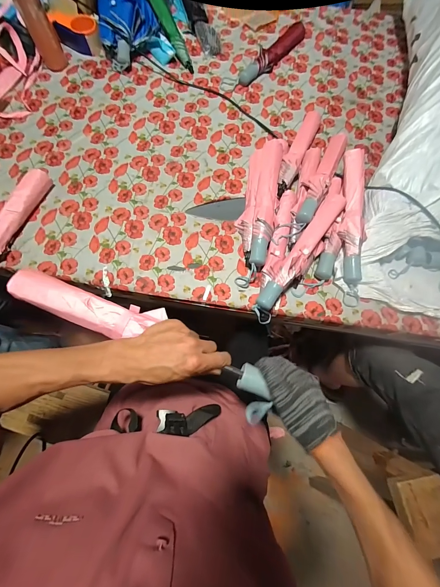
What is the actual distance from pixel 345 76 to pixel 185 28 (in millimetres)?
607

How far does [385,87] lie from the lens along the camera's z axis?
2.829ft

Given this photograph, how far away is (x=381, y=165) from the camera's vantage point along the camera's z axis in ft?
2.228

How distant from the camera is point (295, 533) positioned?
1.136 meters

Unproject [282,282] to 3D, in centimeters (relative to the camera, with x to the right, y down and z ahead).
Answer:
(13.6, -2.6, 56.6)

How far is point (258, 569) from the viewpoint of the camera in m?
0.268

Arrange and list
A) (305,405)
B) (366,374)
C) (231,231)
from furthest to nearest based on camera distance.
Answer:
1. (366,374)
2. (231,231)
3. (305,405)

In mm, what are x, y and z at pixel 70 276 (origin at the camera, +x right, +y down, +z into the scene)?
(-355, -42, 608)

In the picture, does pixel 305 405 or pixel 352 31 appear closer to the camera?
pixel 305 405

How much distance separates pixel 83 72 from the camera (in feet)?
2.720

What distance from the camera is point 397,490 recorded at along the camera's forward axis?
0.622 meters

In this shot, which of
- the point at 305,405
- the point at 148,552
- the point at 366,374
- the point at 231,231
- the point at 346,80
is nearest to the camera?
the point at 148,552

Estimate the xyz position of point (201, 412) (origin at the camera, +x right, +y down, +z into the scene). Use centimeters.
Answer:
(-3.3, 20.0, 44.9)

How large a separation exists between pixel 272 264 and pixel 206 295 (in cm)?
17.0

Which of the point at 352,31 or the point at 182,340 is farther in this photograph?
the point at 352,31

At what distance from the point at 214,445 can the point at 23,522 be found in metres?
0.259

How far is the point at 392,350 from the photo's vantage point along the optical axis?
2.276 feet

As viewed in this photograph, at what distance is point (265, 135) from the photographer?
0.777m

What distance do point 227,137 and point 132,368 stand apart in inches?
28.68

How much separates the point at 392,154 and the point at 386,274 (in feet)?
1.039

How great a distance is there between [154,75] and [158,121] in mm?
216

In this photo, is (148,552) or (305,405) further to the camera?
(305,405)

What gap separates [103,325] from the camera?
0.386 m
